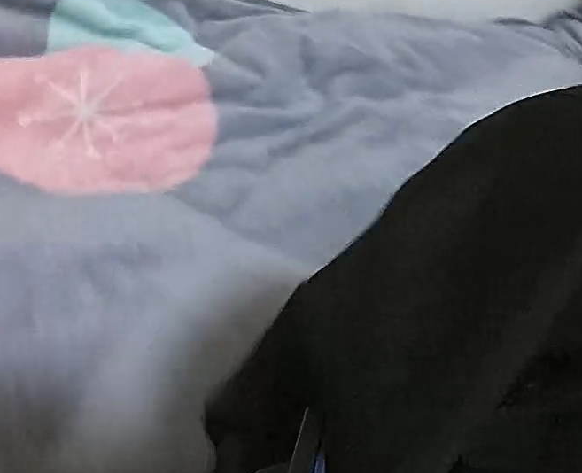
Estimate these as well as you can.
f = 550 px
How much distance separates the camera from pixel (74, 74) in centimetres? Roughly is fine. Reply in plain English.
Measured from the camera, pixel (74, 74) is 44 cm away.
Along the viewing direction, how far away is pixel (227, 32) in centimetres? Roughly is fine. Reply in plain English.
The photo places pixel (227, 32) at a depth of 53 cm.
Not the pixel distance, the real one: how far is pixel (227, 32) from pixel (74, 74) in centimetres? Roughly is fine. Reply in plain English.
Going straight from pixel (227, 32) to pixel (74, 74) covers 17 cm.
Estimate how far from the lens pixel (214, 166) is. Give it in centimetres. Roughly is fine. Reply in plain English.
Pixel (214, 166) is at a depth of 44 cm.
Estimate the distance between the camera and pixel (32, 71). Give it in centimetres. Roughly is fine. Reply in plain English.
The estimated depth of pixel (32, 71) from the camera is 42 cm.
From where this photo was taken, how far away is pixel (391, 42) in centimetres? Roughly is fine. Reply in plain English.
The z-distance from the camera to pixel (391, 42) is 59 cm.
